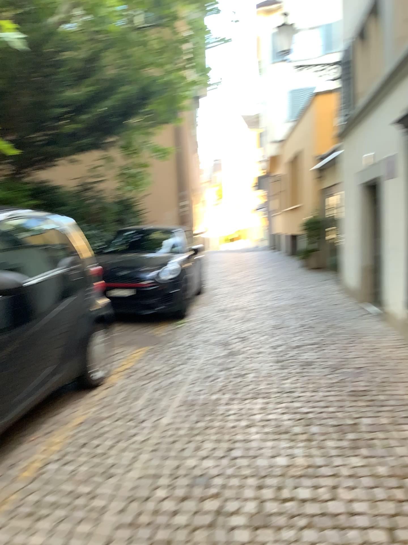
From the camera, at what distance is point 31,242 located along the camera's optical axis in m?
3.62

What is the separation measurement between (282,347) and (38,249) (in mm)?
2732

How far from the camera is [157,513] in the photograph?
2.17 m

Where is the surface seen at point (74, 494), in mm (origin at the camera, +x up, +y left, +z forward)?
(-1185, 672, 2363)

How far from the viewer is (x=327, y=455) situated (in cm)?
256

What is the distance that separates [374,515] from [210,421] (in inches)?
51.8

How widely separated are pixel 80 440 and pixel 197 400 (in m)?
0.97

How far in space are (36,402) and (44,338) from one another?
1.86 feet

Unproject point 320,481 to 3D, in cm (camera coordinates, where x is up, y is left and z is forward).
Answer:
(-110, -60, 232)

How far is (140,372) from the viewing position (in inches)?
170

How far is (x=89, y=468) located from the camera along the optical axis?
2.62 metres

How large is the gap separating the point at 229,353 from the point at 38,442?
233cm

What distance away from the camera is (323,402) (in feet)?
11.0

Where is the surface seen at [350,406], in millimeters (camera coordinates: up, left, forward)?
(-997, -1052, 3227)

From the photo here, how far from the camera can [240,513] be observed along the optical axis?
83.7 inches

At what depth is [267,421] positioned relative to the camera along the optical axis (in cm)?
308

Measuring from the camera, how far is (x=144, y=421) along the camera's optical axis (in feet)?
10.6
